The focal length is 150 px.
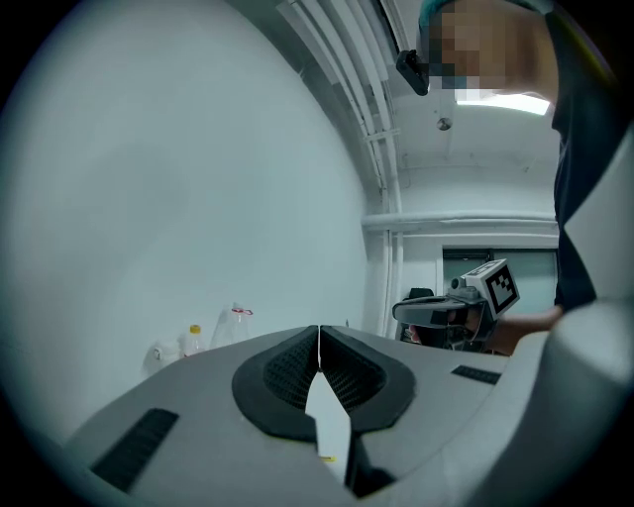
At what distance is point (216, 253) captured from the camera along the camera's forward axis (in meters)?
0.441

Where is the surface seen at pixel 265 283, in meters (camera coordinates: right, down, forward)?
(-0.232, 0.140, 0.629)

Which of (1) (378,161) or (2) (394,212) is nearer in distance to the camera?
(1) (378,161)

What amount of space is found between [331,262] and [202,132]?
1.119m

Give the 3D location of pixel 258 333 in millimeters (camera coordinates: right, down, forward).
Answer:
(-261, 351, 573)

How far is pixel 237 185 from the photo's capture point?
500mm

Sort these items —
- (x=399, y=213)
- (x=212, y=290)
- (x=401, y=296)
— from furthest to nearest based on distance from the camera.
(x=401, y=296) → (x=399, y=213) → (x=212, y=290)

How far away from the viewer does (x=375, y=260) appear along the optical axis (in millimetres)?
2383

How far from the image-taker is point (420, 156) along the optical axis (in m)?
2.175

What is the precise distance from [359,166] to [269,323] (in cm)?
243.6

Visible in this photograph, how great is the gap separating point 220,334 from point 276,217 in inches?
21.30

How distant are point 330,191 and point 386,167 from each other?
1538 millimetres

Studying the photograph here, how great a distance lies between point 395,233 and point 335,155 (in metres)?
1.506

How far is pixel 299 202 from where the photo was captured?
848 millimetres

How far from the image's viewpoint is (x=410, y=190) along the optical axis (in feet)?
7.179

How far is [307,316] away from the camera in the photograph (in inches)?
35.59

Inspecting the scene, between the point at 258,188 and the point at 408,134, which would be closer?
the point at 258,188

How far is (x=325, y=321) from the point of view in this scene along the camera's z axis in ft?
3.675

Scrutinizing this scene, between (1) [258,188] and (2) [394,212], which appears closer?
(1) [258,188]

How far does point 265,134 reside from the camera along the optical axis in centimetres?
59.7

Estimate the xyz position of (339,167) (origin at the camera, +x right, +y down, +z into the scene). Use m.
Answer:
(0.213, -0.873, 1.419)

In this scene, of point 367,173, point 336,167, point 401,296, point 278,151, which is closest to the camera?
point 278,151

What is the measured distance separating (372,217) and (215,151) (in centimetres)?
198.3
